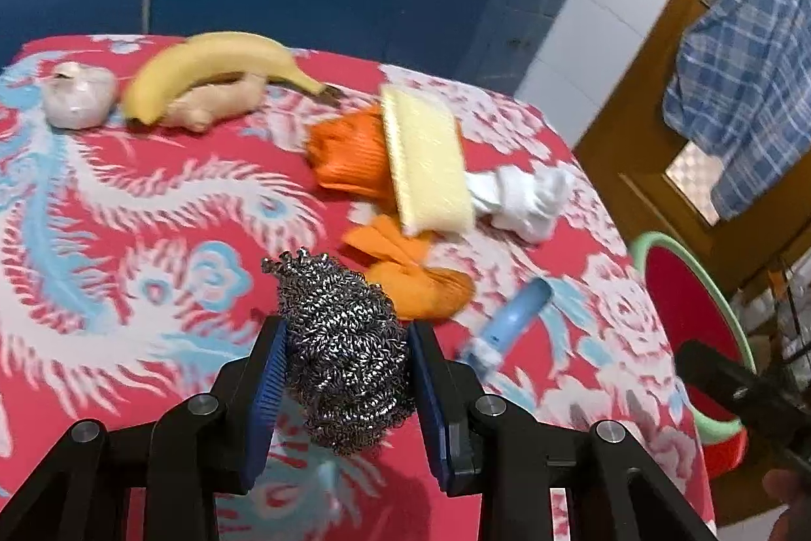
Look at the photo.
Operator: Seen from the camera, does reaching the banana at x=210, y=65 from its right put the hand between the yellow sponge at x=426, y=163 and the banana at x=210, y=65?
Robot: Yes.
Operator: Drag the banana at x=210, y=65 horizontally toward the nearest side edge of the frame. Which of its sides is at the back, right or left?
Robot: Right.
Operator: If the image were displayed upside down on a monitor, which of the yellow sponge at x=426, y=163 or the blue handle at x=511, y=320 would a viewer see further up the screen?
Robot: The blue handle.
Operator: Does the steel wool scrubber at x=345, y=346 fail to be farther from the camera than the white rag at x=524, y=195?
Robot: Yes.
